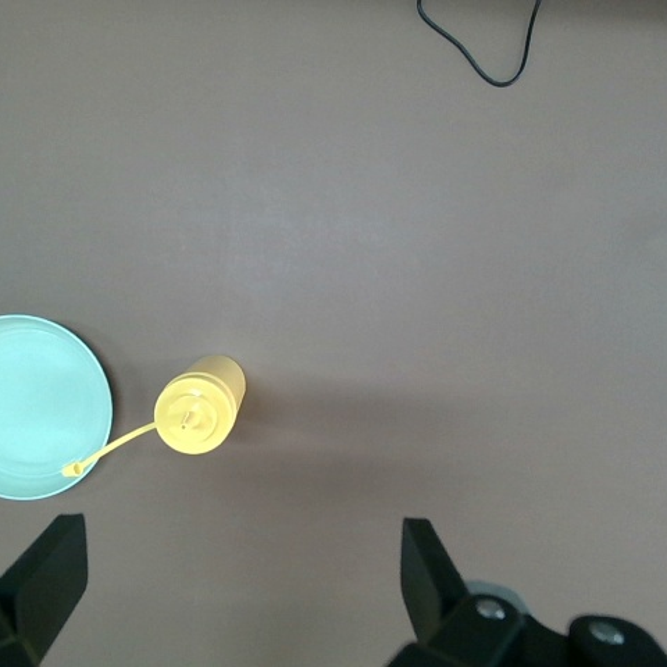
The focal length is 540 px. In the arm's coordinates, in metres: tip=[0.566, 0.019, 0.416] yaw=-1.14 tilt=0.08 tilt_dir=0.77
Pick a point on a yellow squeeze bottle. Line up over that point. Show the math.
Yellow squeeze bottle: at (200, 405)
Where the gripper would land: (281, 375)
Error right in the image: about -0.058 m
Error up in the image: about -0.002 m
Image right, in the arm's axes = (cos(yaw), sin(yaw)) = (cos(-1.14), sin(-1.14)) = (0.418, -0.909)
Image up, in the arm's axes = (-sin(yaw), cos(yaw)) = (0.909, 0.418)
Move = error right * image right + error up * image up = -0.058 * (0.418, -0.909) + (-0.002) * (0.909, 0.418) = (-0.026, 0.052) m
Goal = tip + move = (0.566, 0.019) + (-0.026, 0.052) = (0.540, 0.071) m
Length of the move = sqrt((-0.026)^2 + 0.052^2) = 0.058 m
Already lined up (within 0.02 m)? 0.058 >= 0.02, so no
